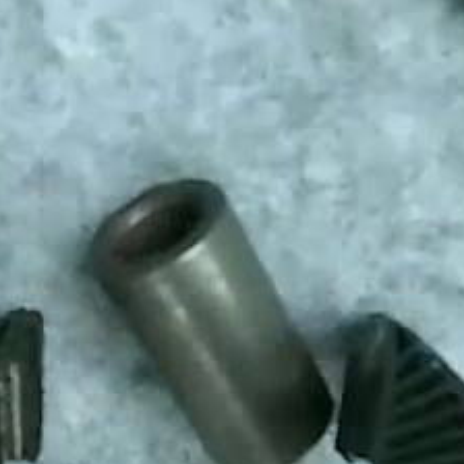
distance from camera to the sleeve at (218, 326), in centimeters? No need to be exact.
Approx. 11 centimeters.
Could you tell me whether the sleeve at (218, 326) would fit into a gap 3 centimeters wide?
Yes.
